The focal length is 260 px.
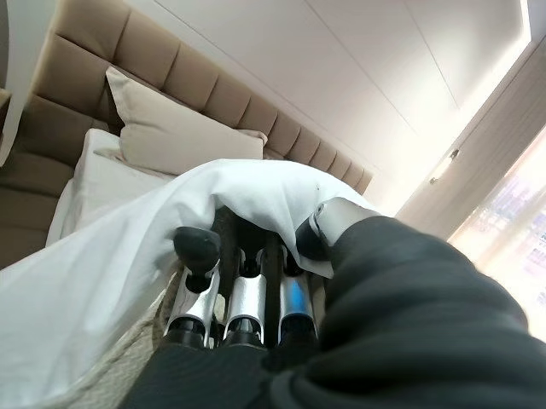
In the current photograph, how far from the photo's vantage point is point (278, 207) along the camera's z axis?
0.108 meters

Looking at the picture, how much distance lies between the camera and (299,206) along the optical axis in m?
0.109

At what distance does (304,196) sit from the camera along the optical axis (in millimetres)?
111

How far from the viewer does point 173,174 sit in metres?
0.972

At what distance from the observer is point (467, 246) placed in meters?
2.692

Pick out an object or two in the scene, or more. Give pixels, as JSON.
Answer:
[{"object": "padded headboard", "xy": [171, 68]}, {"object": "pillow", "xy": [171, 129]}, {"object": "cloth", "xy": [102, 273]}]

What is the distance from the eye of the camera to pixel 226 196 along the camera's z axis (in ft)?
0.350
